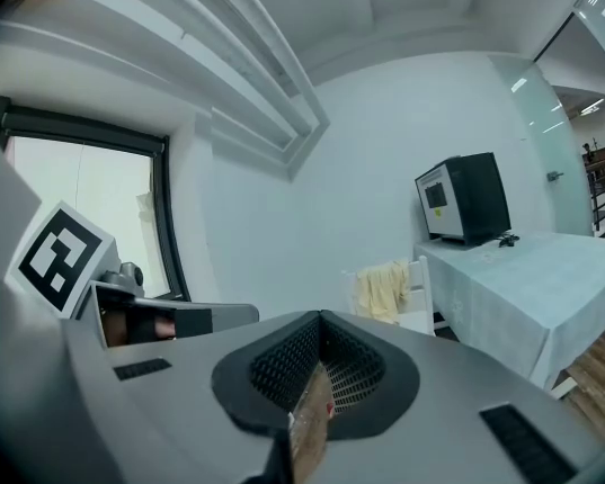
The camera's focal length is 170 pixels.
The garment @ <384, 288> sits 61 centimeters from the camera.
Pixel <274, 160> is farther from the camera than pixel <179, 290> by 67 centimeters.
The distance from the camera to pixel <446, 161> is 63 centimeters.
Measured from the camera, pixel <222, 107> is 92 centimeters away.
